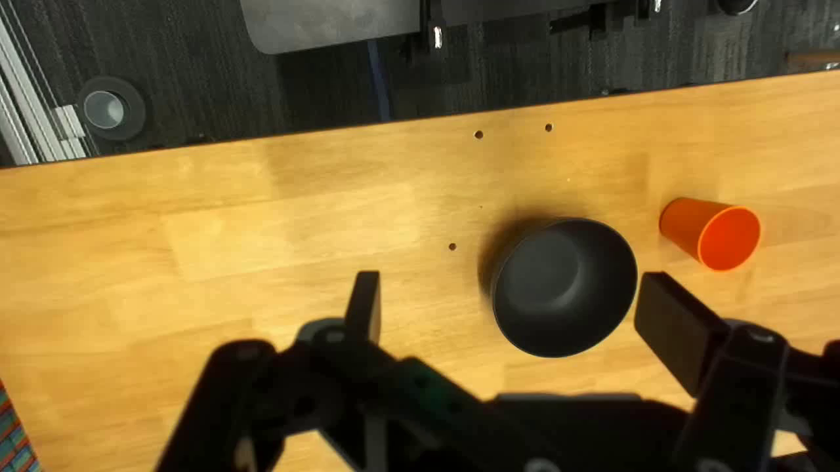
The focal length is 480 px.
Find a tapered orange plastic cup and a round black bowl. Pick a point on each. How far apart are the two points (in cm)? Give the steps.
Tapered orange plastic cup: pixel (710, 235), depth ~ 59.7 cm
Round black bowl: pixel (564, 288), depth ~ 60.5 cm
Difference across the image ~ 19.0 cm
Depth difference = 60.5 - 59.7 = 0.8 cm
Distance = sqrt(difference across the image**2 + depth difference**2) = sqrt(19.0**2 + 0.8**2) = 19.0 cm
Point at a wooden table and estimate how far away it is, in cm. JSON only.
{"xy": [197, 263], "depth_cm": 52.7}
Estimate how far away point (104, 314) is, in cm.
53.0
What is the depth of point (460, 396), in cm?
8.7
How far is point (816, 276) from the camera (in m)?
0.663
